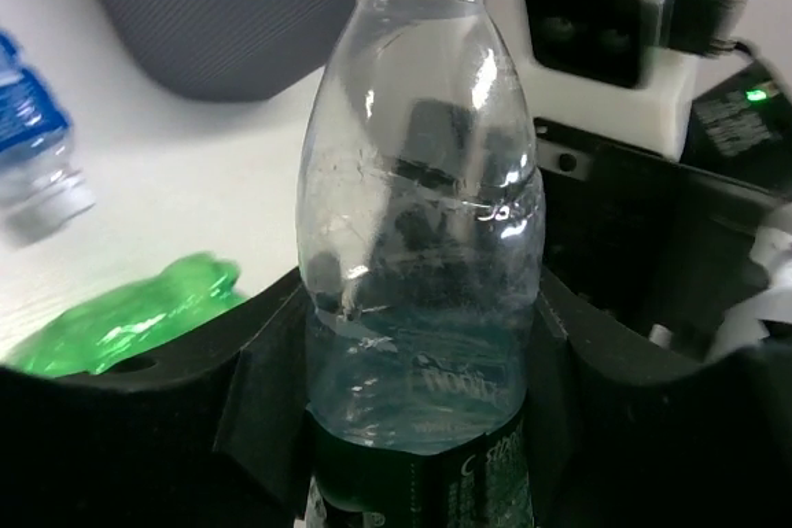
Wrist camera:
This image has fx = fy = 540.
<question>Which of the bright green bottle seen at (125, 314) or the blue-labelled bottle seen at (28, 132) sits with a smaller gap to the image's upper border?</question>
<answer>The blue-labelled bottle</answer>
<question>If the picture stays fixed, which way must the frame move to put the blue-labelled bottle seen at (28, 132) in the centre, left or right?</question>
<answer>Left</answer>
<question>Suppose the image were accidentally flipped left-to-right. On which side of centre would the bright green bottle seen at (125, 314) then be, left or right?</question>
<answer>Right</answer>
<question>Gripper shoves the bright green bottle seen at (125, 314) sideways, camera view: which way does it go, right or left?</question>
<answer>Left</answer>
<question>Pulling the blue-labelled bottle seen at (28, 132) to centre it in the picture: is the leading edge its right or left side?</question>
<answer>Right</answer>
